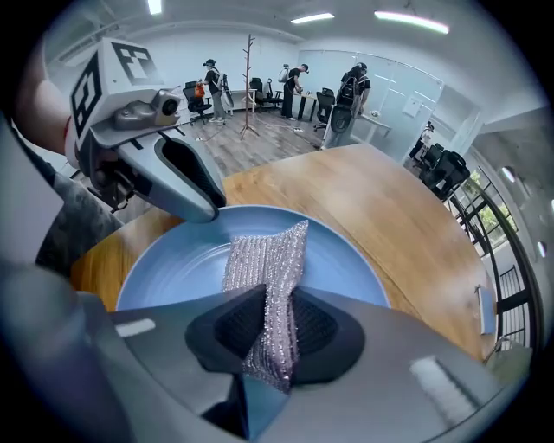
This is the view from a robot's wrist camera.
How far away from the viewer does the spot at pixel (286, 153) sit?
=> roughly 1.905 metres
Please give distance of the spot at pixel (304, 150) from the spot at pixel (371, 281).
=> roughly 2.358 metres
From the camera's point of view, which is nearer: the spot at pixel (371, 281) or the spot at pixel (227, 298)?
=> the spot at pixel (227, 298)
What's the depth to the spot at pixel (339, 282)?
=> roughly 0.121 metres
how far apart the spot at pixel (286, 153) and the spot at pixel (227, 298)
=> roughly 2.153 metres
What is the true 3D distance from the spot at pixel (339, 282) to the spot at pixel (189, 220)?
=> roughly 0.161 metres
